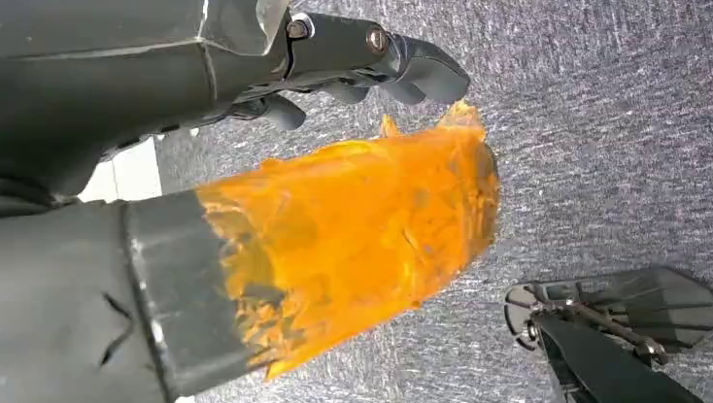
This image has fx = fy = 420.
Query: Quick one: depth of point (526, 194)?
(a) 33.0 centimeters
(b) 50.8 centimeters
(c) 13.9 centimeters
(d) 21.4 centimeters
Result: b
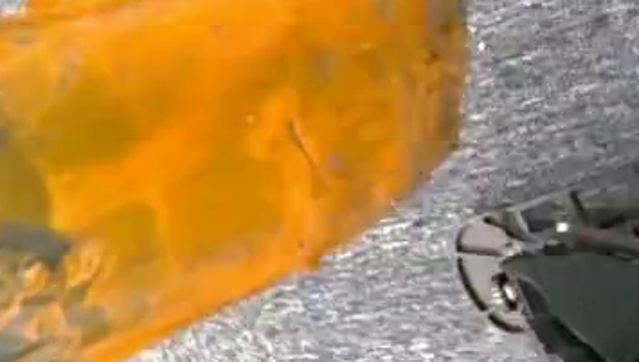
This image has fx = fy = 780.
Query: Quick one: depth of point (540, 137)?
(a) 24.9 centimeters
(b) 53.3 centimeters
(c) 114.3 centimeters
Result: b
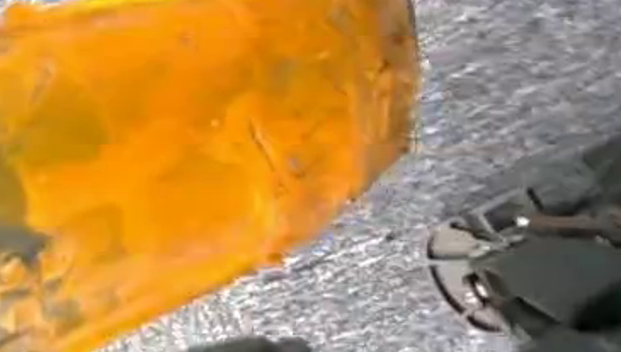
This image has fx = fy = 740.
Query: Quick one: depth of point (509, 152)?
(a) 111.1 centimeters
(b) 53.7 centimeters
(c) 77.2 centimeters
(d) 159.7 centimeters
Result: b
